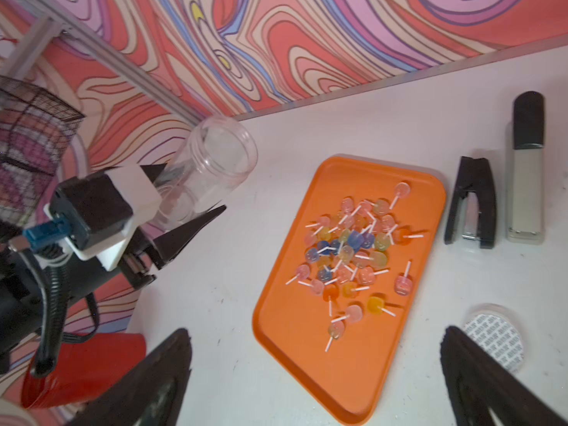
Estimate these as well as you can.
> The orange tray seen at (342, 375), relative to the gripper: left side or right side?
That's right.
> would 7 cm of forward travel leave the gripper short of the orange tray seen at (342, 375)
Yes
